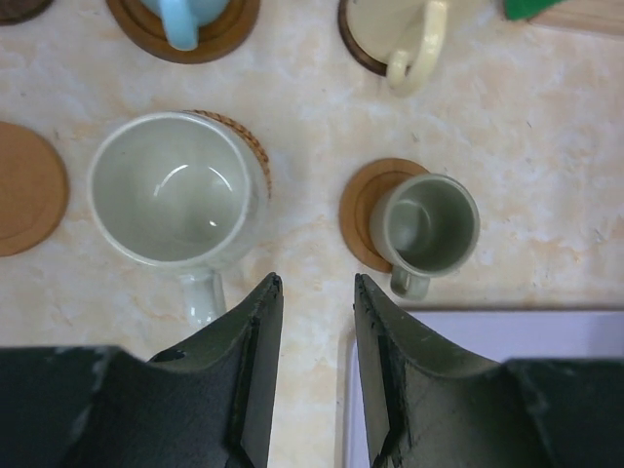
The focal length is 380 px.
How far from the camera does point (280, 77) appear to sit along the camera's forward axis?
288 millimetres

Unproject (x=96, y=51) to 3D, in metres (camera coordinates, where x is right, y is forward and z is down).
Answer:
(-0.157, 0.267, -0.130)

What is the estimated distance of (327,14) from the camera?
0.29 m

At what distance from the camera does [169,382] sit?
43 millimetres

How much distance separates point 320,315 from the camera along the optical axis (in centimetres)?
29.1

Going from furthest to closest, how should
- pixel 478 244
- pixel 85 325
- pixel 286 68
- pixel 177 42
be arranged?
pixel 478 244 > pixel 286 68 > pixel 85 325 > pixel 177 42

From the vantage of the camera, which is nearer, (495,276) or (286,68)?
(286,68)

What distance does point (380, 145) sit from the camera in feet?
0.99

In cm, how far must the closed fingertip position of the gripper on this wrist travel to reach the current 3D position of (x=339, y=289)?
14.7

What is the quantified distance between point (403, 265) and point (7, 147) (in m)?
0.27

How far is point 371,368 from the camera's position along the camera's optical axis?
9.9cm

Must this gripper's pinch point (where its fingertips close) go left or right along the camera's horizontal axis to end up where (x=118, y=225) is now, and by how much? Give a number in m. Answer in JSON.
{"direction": "left", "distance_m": 0.103}

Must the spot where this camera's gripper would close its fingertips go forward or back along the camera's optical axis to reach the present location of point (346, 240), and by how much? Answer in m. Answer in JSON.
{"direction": "forward", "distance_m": 0.139}

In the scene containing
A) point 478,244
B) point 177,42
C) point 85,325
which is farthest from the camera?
point 478,244

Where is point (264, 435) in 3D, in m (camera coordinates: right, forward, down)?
(-0.014, 0.099, 0.052)

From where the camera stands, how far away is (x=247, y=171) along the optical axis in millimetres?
191

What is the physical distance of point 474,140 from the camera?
12.39 inches

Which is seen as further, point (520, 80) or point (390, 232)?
point (520, 80)

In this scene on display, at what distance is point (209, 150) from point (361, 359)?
0.516 feet

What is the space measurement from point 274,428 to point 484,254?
0.21 metres

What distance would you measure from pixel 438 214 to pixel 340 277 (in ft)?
0.28

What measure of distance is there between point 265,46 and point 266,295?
9.23 inches

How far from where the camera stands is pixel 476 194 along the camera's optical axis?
0.31 meters

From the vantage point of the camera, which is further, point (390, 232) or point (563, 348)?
point (563, 348)

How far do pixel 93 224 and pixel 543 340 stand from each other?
1.201ft

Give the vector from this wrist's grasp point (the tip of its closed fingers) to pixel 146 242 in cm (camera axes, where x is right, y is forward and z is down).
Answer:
(-9.7, 6.5, -1.5)

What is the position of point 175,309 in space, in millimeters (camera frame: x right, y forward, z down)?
(-102, 273, 54)
